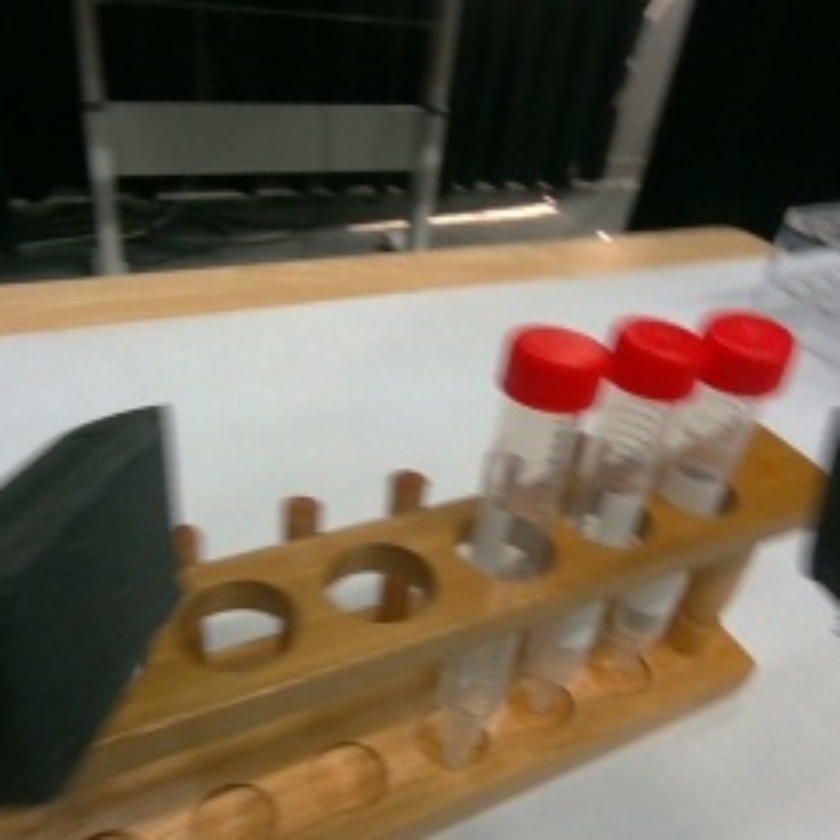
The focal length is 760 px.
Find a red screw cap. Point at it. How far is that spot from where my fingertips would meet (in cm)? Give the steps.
Where the fingertips would meet: at (488, 471), depth ≈ 11.4 cm
Red screw cap: at (656, 348), depth ≈ 15.8 cm
Forward = object depth - fingertip depth = 15.8 - 11.4 = 4.4 cm
Right of the fingertips ≈ 3.9 cm
Down from the fingertips ≈ -2.3 cm
Total distance = √(forward² + right² + down²) = √(4.4² + 3.9² + (-2.3)²) = 6.3 cm
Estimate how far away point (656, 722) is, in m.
0.230
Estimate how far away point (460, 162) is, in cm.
241.8
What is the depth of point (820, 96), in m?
1.177
